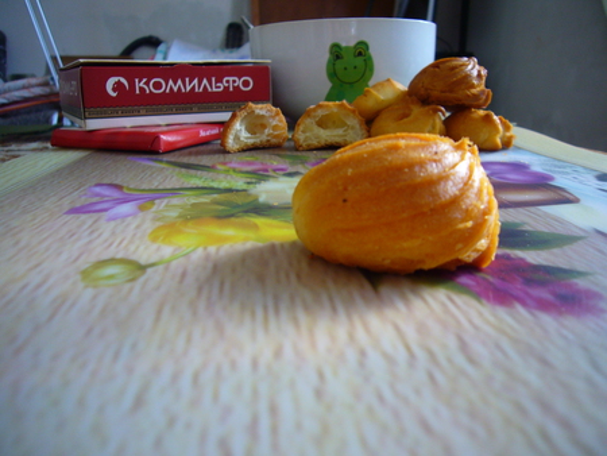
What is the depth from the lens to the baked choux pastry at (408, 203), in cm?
12.1
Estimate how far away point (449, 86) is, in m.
0.297
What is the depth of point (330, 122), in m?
0.285
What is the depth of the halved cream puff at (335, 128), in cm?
29.9
